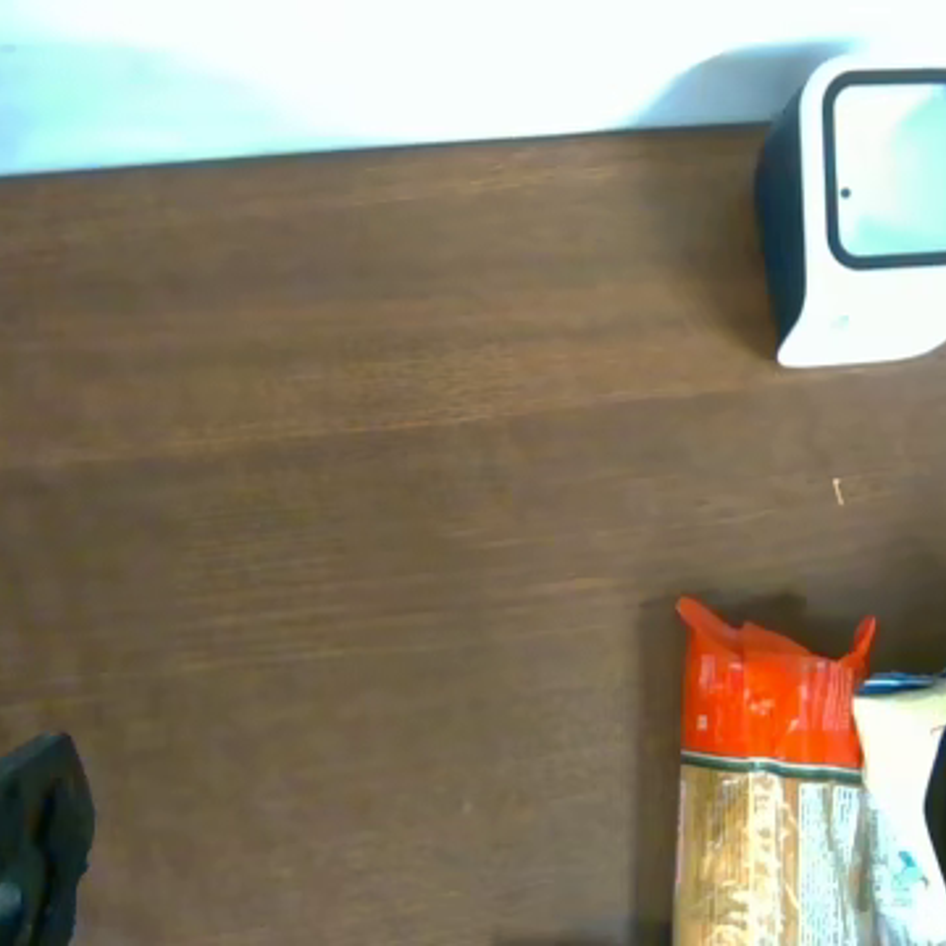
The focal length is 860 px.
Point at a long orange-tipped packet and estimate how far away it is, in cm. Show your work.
Pixel: (776, 792)
Edge pixels: (682, 771), (864, 772)
Span in the image = sqrt((864 - 682)**2 + (772 - 771)**2) = 182 px
Physical span ~ 7.5 cm
Depth = focal length * physical span / span in the image = 860 * 7.5 / 182 = 35.4 cm
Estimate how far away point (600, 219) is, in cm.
44.5
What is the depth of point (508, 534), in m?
0.40
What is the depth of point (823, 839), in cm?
35.0
